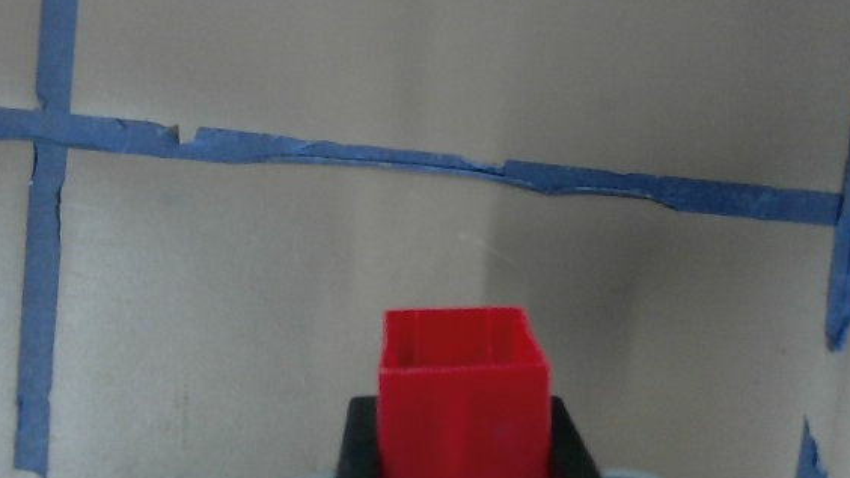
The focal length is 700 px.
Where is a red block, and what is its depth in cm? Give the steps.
Position in the image: (463, 401)
Edges: (379, 428), (549, 428)
Size in the image = 549 - 379 = 170 px
Real size ≈ 3.1 cm
Distance = focal length * real size / size in the image = 700 * 3.1 / 170 = 12.8 cm
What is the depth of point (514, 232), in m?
0.207
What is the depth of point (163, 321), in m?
0.208
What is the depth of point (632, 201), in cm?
20.7
